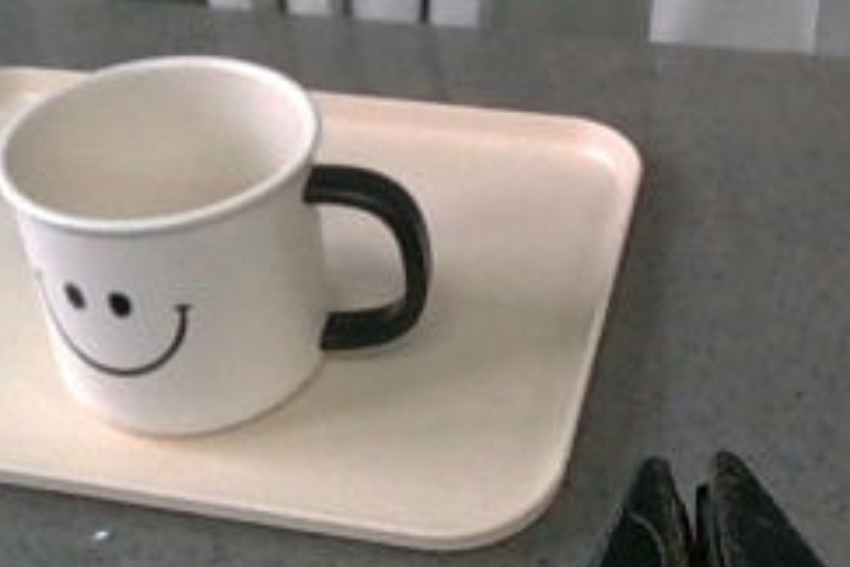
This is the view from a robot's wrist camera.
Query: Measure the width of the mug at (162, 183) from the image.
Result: I'd estimate 10.3 centimeters.
